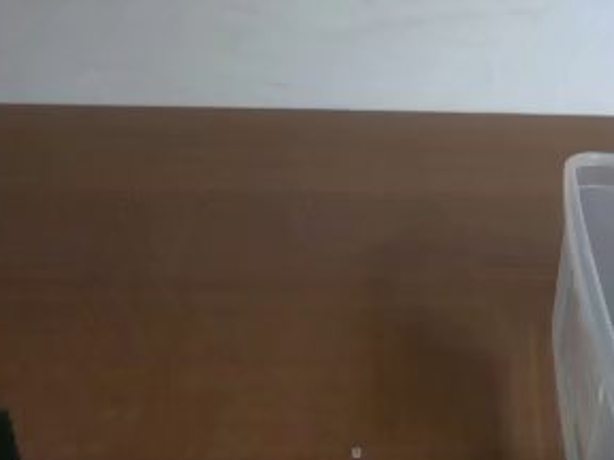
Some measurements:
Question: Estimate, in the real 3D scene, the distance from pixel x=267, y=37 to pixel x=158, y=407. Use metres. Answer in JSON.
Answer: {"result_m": 0.362}

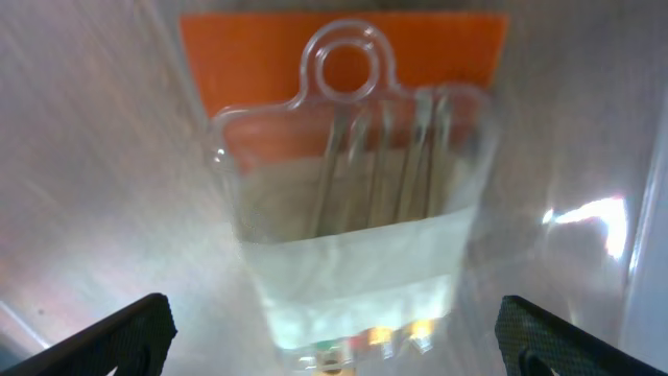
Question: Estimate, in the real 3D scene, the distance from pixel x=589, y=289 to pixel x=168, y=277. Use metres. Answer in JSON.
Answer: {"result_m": 0.213}

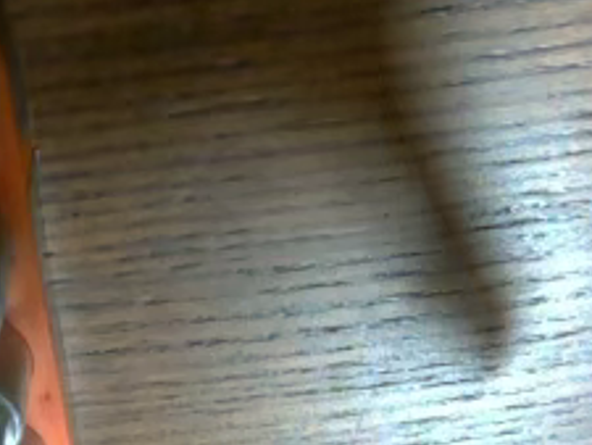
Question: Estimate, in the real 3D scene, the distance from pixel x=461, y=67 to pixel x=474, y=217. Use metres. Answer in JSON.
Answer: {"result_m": 0.019}

